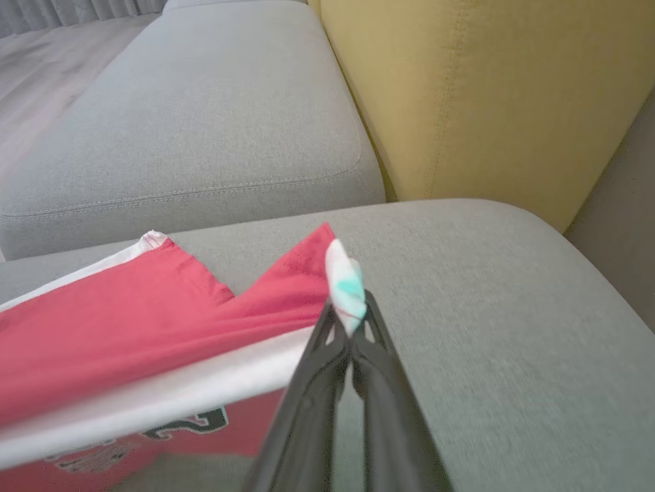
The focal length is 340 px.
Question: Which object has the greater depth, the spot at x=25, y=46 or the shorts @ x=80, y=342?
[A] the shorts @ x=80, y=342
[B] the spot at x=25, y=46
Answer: B

